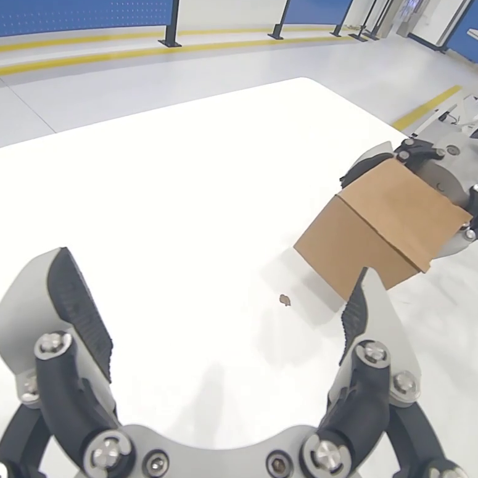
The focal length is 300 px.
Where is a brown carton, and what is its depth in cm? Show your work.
Position in the image: (387, 222)
Opposite edges: (335, 195), (424, 271)
Size in the image = √((424 - 335)² + (271 - 195)²) = 117 px
Physical size ≈ 8.3 cm
Depth = focal length · physical size / size in the image = 300 · 8.3 / 117 = 21.3 cm
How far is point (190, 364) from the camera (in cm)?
23.8
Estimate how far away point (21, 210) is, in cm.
28.9
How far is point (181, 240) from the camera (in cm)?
31.5
